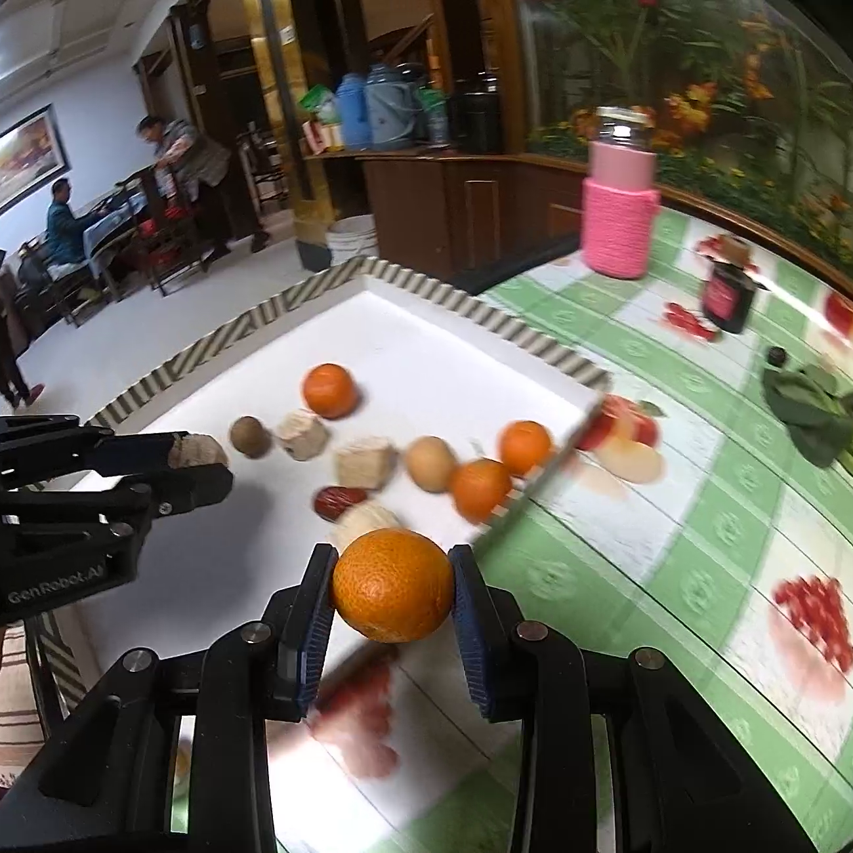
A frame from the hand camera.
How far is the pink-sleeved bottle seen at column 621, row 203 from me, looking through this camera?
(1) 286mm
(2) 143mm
(1) 286mm
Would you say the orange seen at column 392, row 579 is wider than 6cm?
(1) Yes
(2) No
(2) No
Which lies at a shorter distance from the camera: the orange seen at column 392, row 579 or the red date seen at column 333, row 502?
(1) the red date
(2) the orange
(2) the orange
